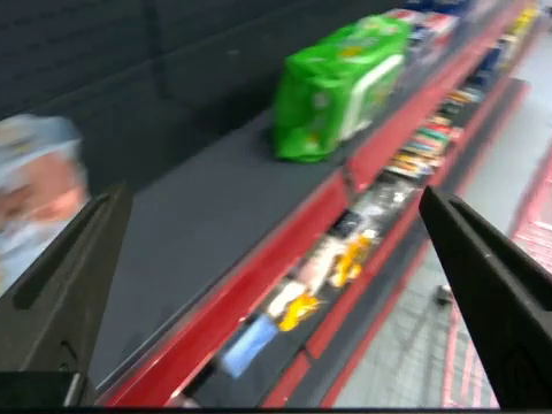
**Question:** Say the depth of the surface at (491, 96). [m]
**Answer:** Approx. 1.484 metres.

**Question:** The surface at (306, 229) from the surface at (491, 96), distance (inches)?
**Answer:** Approx. 55.6 inches.

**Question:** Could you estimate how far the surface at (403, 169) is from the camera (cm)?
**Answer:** Approx. 109.3 centimetres.

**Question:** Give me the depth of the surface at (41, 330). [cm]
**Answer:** Approx. 7.1 centimetres.

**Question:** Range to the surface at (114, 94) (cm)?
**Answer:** Approx. 51.5 centimetres.

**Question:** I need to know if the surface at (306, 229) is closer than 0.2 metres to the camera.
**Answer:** No.

